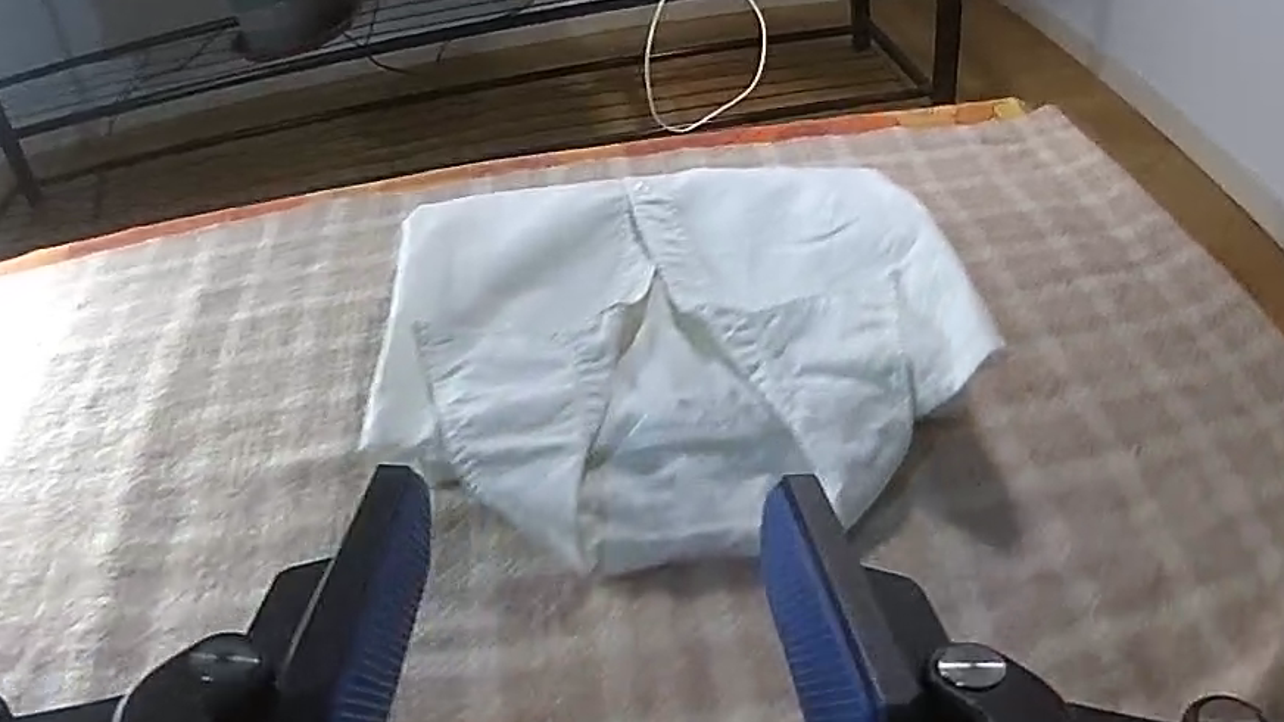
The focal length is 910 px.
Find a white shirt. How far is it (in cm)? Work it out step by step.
Position in the image: (683, 349)
Edges: (366, 405), (1000, 334)
Span in pixels = sqrt((1000 - 366)^2 + (405 - 334)^2) = 638 px
Physical span ≈ 27.1 cm
Depth = focal length * physical span / span in pixels = 910 * 27.1 / 638 = 38.7 cm
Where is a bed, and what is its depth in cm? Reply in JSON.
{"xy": [1236, 484], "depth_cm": 29.9}
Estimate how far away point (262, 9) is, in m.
1.031
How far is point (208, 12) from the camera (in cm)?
141.2
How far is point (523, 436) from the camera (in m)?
0.362
